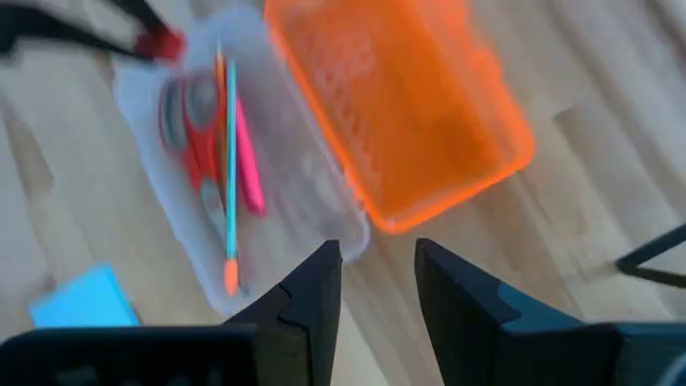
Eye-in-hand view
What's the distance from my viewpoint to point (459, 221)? Measured from the camera, point (459, 221) is 284 millimeters away.
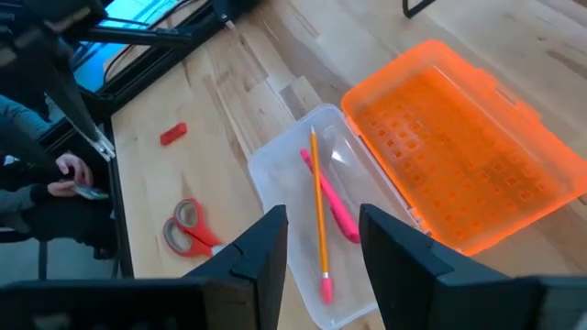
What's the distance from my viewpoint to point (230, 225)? Measured from the camera, point (230, 225) is 382 millimeters away.
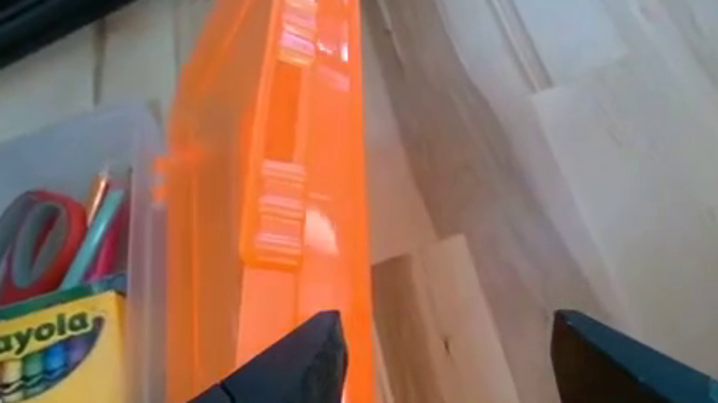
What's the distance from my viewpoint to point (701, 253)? Measured from the camera, point (701, 253) is 167 millimeters away.
